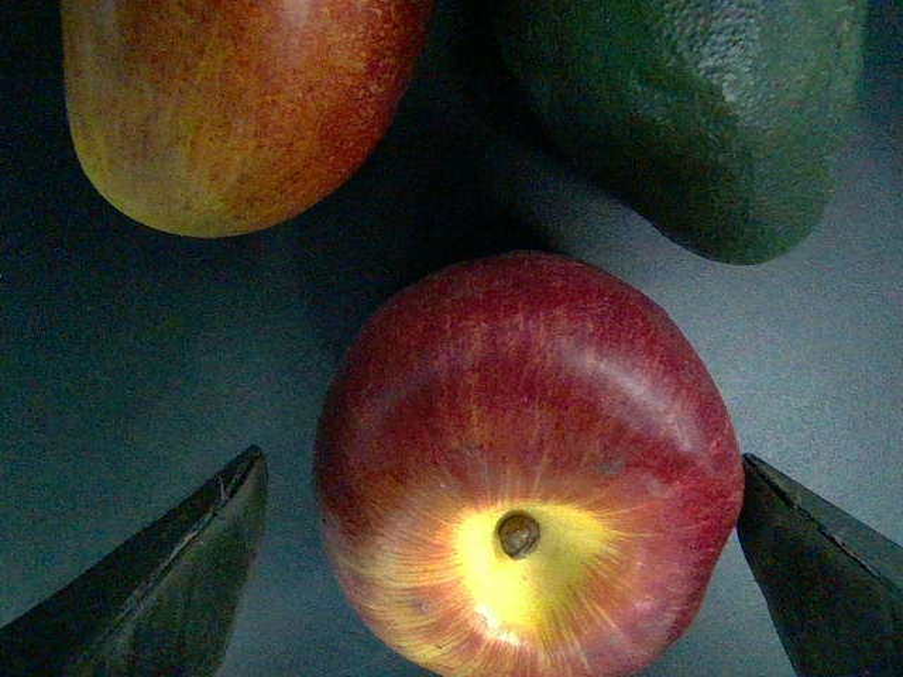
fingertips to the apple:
2.3 cm
